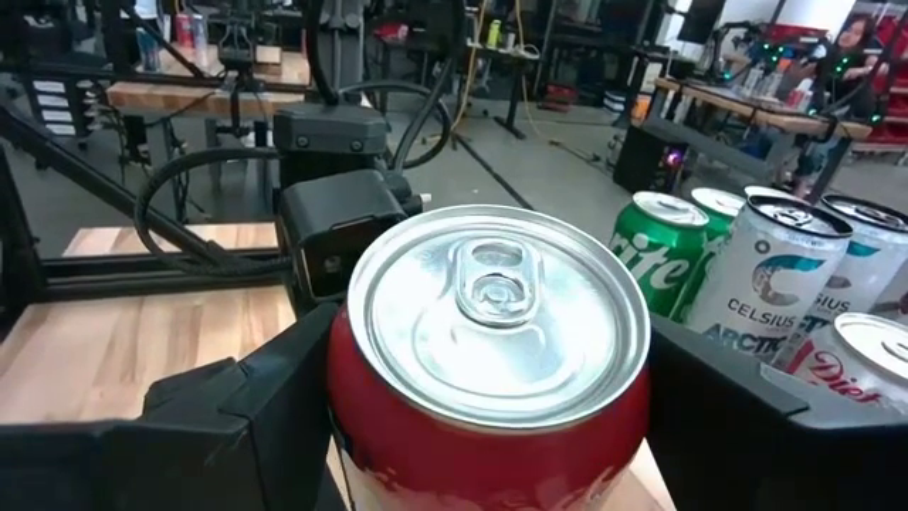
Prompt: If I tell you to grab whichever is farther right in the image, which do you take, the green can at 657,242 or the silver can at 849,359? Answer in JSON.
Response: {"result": "the silver can"}

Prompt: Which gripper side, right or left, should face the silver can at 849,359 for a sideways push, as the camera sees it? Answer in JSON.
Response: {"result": "right"}

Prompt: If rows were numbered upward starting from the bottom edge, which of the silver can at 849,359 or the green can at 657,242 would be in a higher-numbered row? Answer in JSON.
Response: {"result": "the green can"}

